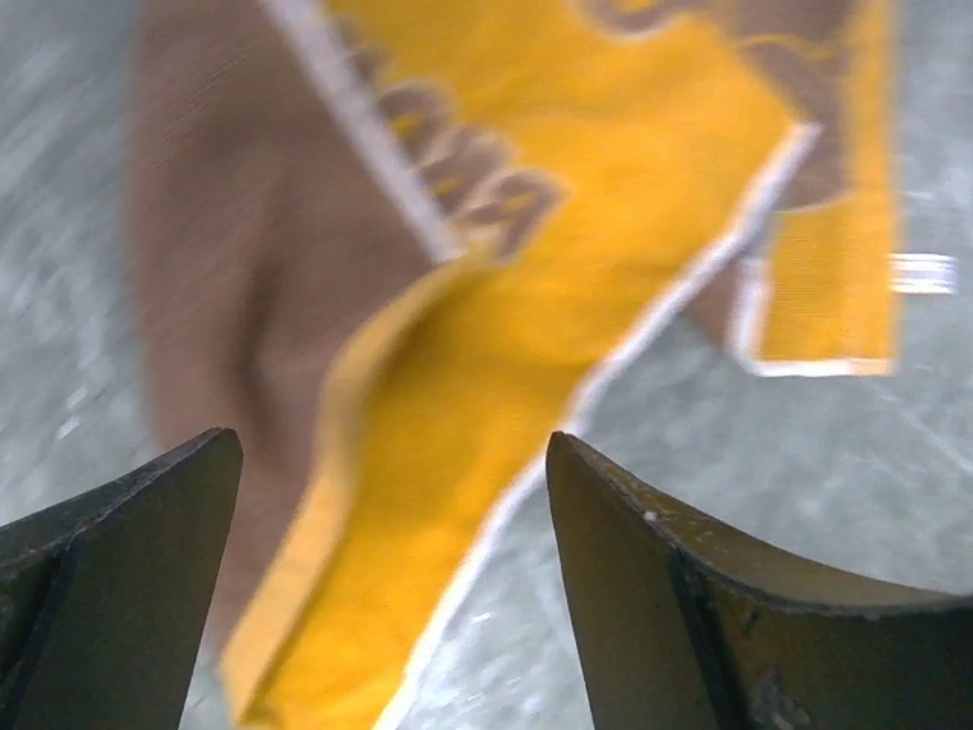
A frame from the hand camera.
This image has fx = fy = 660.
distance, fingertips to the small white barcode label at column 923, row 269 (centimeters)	24.9
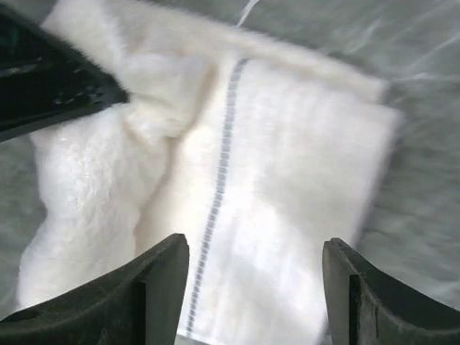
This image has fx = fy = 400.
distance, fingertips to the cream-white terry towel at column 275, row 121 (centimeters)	6.4
